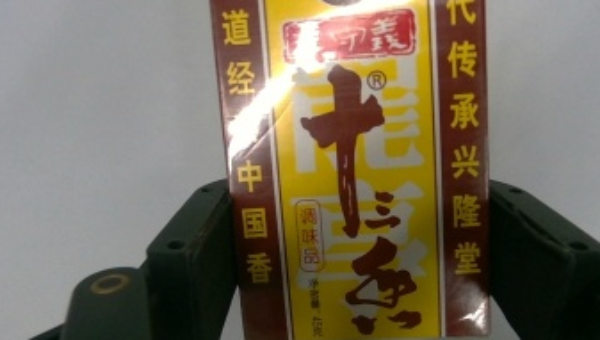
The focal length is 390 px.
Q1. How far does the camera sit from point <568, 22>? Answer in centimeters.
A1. 9.7 centimeters

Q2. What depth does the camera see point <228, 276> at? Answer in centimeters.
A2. 7.8 centimeters

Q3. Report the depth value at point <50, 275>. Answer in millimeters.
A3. 124 millimeters

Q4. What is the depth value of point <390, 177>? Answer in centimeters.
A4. 7.5 centimeters

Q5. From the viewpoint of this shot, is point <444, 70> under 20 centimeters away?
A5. yes

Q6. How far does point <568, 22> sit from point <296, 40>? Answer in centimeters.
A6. 7.4 centimeters

